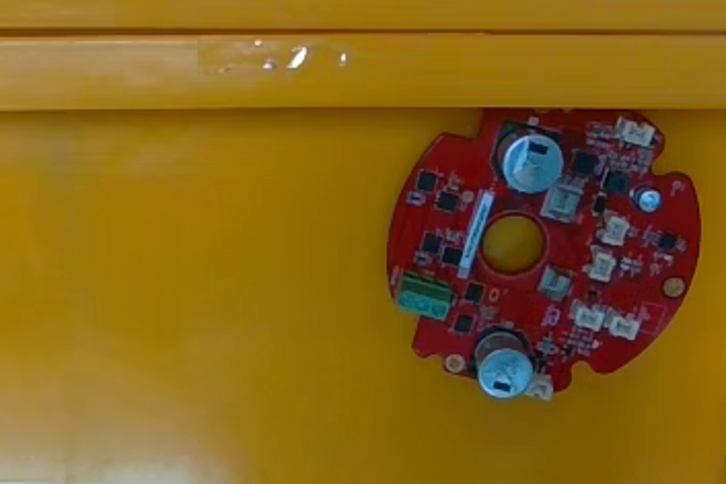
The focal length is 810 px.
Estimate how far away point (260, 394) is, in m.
0.27
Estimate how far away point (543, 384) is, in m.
0.26
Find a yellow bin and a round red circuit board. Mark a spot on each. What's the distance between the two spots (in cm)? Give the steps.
Yellow bin: at (116, 83), depth ~ 17.0 cm
Round red circuit board: at (615, 252), depth ~ 23.9 cm
Difference in the image plane ~ 13.8 cm
Depth difference = 23.9 - 17.0 = 6.9 cm
Straight-line distance = sqrt(difference in the image plane**2 + depth difference**2) = sqrt(13.8**2 + 6.9**2) = 15.4 cm
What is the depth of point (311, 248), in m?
0.25
